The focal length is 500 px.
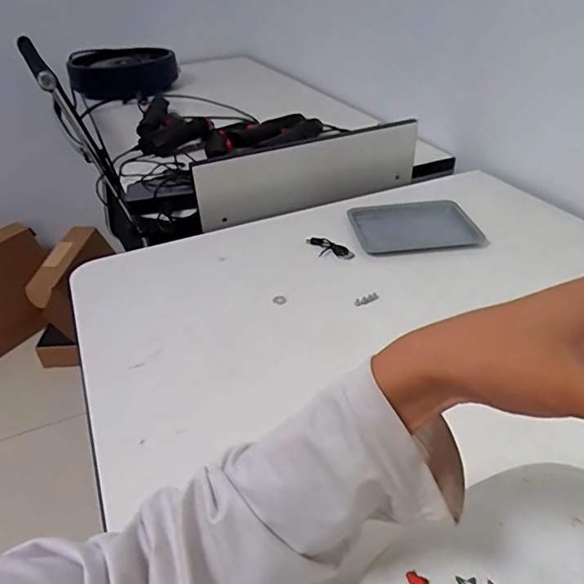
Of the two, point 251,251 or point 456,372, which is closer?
point 456,372

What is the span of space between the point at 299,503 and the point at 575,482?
0.668ft

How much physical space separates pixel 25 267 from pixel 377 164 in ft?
3.69

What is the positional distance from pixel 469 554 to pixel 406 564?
0.04m

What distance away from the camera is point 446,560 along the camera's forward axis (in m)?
0.30

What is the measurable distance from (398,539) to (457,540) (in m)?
0.04

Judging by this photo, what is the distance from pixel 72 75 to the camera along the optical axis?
134.2 cm

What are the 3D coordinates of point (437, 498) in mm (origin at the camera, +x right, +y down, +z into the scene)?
(74, 104, 253)

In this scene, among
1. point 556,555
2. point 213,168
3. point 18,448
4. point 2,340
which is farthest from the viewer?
point 2,340

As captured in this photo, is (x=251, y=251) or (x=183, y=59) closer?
(x=251, y=251)

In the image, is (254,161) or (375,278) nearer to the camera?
(375,278)

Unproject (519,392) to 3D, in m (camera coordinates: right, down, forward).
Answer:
(0.092, 0.041, 0.203)

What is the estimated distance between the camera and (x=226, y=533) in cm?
25.8

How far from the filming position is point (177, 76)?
55.87 inches

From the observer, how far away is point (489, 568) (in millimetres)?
292

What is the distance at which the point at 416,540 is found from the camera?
1.021ft

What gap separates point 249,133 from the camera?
1003 millimetres

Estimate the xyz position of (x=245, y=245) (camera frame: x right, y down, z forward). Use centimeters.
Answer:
(-6.4, -6.4, 69.3)

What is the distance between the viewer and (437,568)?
0.962 feet

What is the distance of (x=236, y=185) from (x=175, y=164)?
0.21 m

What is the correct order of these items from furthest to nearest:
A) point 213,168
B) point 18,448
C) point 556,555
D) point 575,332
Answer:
point 18,448, point 213,168, point 556,555, point 575,332

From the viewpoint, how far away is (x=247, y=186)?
78.0 centimetres

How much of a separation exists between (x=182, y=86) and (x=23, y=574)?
1.44 meters
